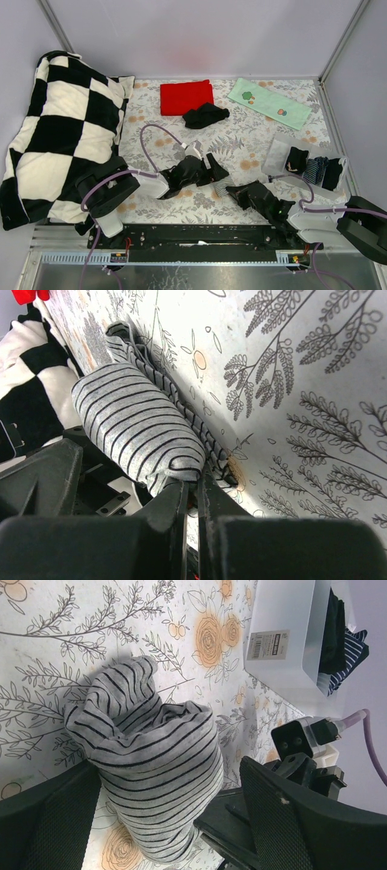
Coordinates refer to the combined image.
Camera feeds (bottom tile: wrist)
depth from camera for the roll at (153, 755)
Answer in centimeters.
~11.8 cm

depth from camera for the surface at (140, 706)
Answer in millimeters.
~156 mm

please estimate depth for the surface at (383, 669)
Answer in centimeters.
~52.7 cm

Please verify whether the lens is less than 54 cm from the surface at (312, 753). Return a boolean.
True

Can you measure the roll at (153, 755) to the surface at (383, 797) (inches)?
~25.7 in

